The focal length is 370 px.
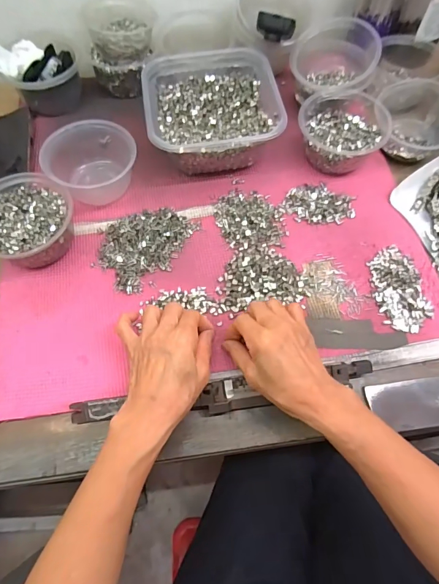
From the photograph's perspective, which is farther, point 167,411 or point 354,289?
point 354,289

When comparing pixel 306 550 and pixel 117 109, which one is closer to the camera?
pixel 306 550

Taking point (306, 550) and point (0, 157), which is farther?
point (0, 157)

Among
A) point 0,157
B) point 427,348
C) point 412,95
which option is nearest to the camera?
point 427,348

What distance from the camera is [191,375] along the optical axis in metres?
0.35

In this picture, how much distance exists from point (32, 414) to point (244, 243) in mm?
305

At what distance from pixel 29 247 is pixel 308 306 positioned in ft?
1.05

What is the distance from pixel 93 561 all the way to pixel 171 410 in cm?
12.3

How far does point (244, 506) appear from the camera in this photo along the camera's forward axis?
462mm

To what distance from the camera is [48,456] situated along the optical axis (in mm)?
378

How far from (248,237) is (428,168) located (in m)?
0.26

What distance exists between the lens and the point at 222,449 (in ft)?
1.25

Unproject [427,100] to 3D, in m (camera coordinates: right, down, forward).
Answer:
(0.310, -0.286, 0.559)

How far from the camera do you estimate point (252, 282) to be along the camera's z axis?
0.44 metres

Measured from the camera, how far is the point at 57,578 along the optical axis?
0.917 ft

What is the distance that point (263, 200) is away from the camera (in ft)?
1.63

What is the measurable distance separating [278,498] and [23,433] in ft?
1.04

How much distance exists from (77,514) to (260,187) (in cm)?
42.4

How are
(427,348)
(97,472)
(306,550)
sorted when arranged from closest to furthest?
(97,472), (427,348), (306,550)

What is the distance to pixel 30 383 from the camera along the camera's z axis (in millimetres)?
398

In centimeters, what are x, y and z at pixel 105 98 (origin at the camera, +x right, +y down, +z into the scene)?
(-18.1, -30.9, 59.4)

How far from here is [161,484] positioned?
990mm

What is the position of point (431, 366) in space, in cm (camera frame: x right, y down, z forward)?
(23.6, 8.3, 41.5)
